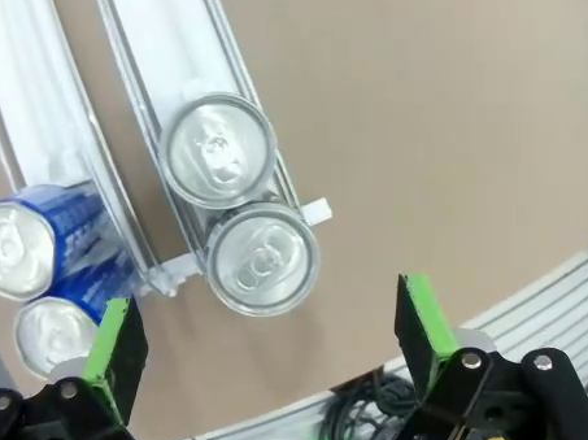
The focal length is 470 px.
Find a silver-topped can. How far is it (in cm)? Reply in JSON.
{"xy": [264, 253], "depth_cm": 21.6}
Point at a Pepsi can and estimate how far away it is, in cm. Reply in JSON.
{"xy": [56, 327], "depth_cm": 21.4}
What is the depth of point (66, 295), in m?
0.22
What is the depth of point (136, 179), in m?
0.35
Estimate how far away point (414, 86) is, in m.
0.37
